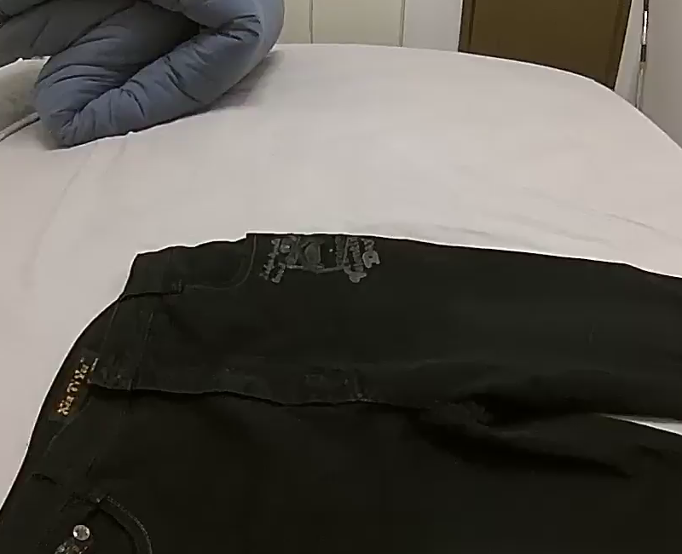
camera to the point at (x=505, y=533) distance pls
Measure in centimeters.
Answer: approximately 26.5 cm
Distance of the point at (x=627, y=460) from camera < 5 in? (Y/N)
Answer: N
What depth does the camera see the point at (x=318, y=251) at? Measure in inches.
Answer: approximately 19.2 in
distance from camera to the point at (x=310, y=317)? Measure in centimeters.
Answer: approximately 40.8 cm
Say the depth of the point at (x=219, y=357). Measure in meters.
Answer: approximately 0.368 m
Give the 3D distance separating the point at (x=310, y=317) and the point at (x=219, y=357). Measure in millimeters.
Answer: approximately 80 mm
